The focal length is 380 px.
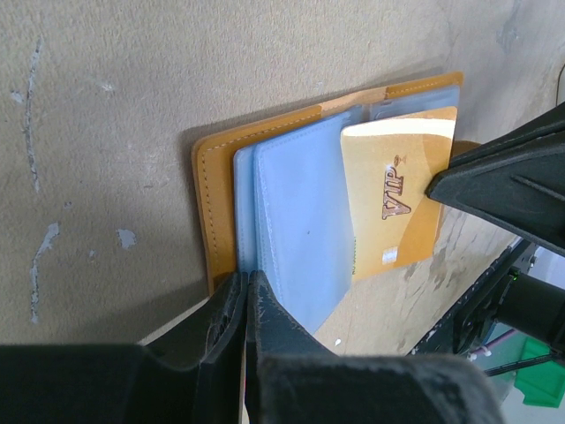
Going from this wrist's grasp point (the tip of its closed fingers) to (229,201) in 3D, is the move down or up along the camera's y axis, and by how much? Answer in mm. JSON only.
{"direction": "up", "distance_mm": 30}

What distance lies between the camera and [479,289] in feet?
1.354

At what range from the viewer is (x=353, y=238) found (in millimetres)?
181

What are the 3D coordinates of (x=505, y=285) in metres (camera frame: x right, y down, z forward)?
(0.246, 0.082, 0.425)

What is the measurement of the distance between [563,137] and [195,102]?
0.155 metres

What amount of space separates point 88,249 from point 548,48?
0.373 meters

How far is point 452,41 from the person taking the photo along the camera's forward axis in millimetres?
209

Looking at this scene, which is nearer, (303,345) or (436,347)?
(303,345)

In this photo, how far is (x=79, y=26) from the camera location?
0.089 m

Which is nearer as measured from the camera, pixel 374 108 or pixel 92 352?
pixel 92 352

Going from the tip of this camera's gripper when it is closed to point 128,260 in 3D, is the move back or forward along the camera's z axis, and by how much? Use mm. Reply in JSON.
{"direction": "back", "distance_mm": 30}

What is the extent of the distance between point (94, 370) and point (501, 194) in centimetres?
19.3

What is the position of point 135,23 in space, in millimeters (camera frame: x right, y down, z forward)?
(-38, -49, 97)

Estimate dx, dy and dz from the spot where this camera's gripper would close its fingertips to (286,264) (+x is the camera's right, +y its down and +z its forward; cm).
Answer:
(1.5, -0.5, 0.5)

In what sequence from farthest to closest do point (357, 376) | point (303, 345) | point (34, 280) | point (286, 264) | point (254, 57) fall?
point (286, 264), point (254, 57), point (34, 280), point (303, 345), point (357, 376)

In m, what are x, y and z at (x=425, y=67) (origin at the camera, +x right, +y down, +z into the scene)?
(0.073, -0.074, 0.198)

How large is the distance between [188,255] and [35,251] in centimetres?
4.8

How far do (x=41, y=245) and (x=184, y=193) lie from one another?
44 mm

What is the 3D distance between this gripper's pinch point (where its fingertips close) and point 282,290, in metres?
0.017

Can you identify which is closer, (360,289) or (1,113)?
(1,113)

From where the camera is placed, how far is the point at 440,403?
0.099ft

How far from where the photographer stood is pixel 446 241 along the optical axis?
0.305 m

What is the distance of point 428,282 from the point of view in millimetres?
309

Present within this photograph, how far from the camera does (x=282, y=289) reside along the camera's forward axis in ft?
0.510

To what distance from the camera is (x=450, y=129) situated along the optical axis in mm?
185

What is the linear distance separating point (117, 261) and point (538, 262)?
62.7 cm

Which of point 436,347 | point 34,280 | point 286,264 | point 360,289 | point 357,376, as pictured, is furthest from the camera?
point 436,347
